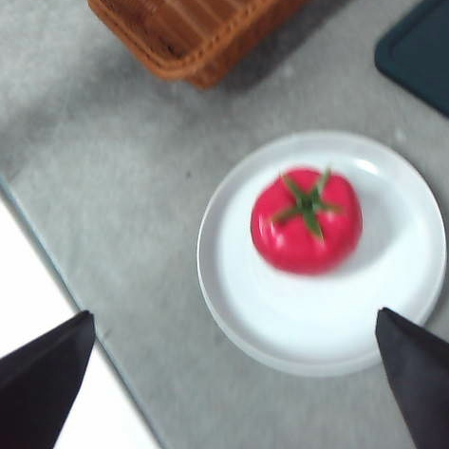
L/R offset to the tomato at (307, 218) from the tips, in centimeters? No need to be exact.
5 centimeters right.

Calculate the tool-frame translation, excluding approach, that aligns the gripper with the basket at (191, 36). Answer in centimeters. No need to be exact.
5 centimeters left, then 9 centimeters up.

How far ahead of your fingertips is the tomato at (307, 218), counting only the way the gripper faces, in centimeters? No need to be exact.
17 centimeters.

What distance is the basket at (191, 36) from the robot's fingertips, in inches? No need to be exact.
16 inches.

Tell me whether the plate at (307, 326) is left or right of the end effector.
Right.

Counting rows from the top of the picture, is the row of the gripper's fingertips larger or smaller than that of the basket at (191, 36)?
Larger.

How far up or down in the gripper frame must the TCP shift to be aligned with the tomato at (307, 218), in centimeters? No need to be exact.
4 centimeters down.

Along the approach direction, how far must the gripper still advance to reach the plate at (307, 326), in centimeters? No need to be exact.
17 centimeters.

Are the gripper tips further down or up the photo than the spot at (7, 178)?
Down.

